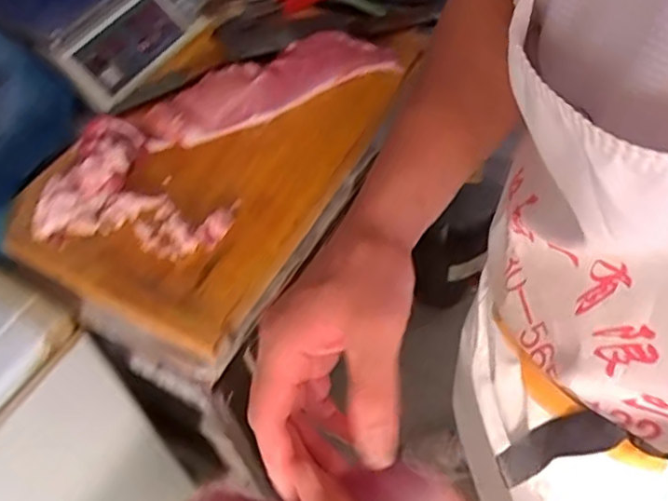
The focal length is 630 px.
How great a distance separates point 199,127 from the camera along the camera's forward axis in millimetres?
872

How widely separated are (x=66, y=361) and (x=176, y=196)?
0.799 ft

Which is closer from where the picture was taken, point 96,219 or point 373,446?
point 373,446

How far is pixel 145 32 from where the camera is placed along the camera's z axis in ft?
3.439

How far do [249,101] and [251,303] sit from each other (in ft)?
1.017

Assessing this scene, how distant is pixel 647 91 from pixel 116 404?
2.874 ft

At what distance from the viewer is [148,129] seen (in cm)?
87.6

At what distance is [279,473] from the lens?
0.358 metres

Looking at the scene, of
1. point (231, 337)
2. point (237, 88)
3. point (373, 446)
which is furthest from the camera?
point (237, 88)

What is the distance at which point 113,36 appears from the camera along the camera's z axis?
1.014 meters

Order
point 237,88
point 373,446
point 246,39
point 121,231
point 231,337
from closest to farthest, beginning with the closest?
point 373,446, point 231,337, point 121,231, point 237,88, point 246,39

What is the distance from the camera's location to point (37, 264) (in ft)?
2.529

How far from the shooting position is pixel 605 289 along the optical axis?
35.7cm

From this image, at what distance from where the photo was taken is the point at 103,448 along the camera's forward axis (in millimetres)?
950

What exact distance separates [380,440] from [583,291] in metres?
0.149

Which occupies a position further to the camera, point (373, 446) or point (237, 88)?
point (237, 88)

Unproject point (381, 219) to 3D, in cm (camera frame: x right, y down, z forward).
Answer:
(2.8, -1.9, 37.3)

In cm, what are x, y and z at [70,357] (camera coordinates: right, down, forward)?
(-31.9, 12.9, 75.3)

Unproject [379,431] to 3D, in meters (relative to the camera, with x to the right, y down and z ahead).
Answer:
(0.024, 0.096, 0.334)

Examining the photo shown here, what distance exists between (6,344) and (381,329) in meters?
0.545

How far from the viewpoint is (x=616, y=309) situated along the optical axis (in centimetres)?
34.7

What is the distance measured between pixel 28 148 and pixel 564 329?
0.769 metres

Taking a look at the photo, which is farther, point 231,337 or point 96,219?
point 96,219
